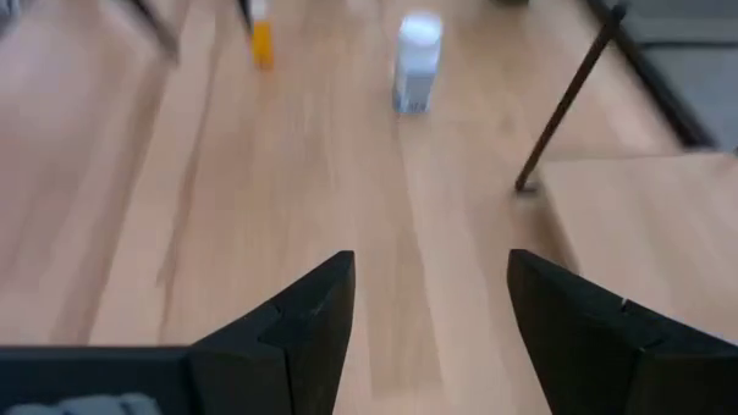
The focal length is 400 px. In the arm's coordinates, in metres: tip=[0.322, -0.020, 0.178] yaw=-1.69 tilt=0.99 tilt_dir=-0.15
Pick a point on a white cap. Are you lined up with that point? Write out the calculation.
White cap: pixel (422, 25)
Spot straight below the gripper: (392, 395)
Gap right in the image ≈ 0.020 m
Gap up in the image ≈ 0.290 m
Image right, in the arm's axes = (cos(yaw), sin(yaw)) = (cos(-1.69), sin(-1.69)) = (-0.119, -0.993)
Image up, in the arm's axes = (-sin(yaw), cos(yaw)) = (0.993, -0.119)
Move = gap right × image right + gap up × image up = 0.020 × (-0.119, -0.993) + 0.290 × (0.993, -0.119) = (0.286, -0.054) m
Goal = tip + move = (0.322, -0.020) + (0.286, -0.054) = (0.608, -0.074) m
Distance to move = √(0.286² + (-0.054)²) = 0.291 m
Lined up (within 0.02 m)? 0.291 ≥ 0.02, so no
